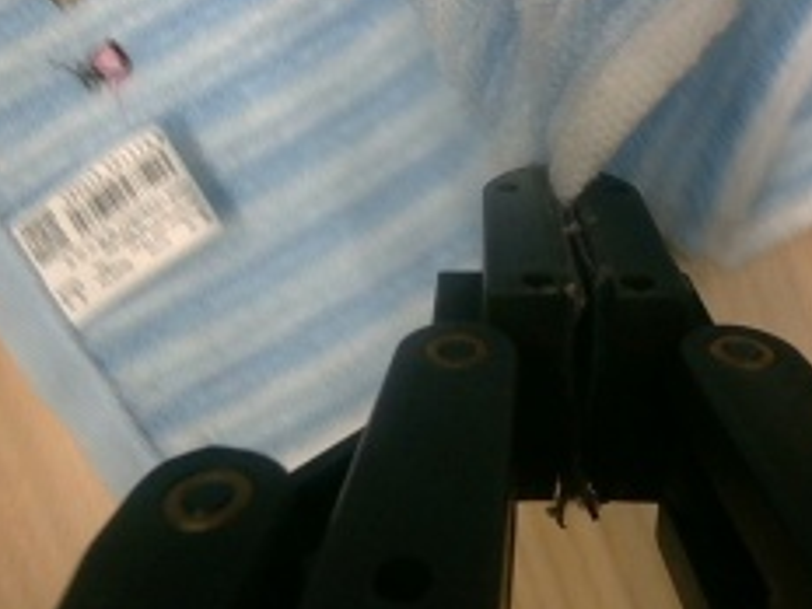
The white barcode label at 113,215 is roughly 1 inch across.
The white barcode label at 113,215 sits 6 inches from the camera.
